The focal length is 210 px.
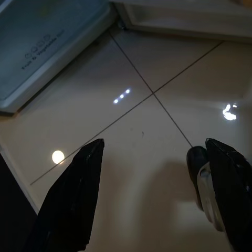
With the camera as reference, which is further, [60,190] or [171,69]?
[171,69]

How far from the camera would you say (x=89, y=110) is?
2.209 feet

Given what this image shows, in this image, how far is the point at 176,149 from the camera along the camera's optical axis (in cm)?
59.6

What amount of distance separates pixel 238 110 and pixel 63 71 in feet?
1.75

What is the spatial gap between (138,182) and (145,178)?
23 millimetres

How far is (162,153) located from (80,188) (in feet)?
1.80

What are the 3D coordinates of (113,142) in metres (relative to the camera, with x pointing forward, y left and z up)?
(0.650, 0.037, -0.049)

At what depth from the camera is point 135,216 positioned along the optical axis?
0.61 m

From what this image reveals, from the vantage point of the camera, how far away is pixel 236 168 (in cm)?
7.8

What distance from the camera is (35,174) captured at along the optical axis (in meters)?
0.71

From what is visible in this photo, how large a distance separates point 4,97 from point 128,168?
41.4 centimetres

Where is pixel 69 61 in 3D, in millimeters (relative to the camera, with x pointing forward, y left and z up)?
(655, 168, 193)

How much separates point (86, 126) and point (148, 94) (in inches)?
8.57

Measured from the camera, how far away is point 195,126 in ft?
1.91

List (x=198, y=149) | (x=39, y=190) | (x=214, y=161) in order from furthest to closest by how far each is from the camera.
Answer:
1. (x=39, y=190)
2. (x=198, y=149)
3. (x=214, y=161)

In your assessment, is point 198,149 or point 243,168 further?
point 198,149

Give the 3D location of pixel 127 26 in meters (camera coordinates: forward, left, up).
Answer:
(0.592, -0.004, 0.273)

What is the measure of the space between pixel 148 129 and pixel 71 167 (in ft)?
1.78

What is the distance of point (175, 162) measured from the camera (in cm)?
59.4

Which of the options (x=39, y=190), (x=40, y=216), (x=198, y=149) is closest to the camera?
(x=40, y=216)

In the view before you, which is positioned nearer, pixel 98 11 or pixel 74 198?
pixel 74 198

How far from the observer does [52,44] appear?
588mm

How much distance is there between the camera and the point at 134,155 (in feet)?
2.07
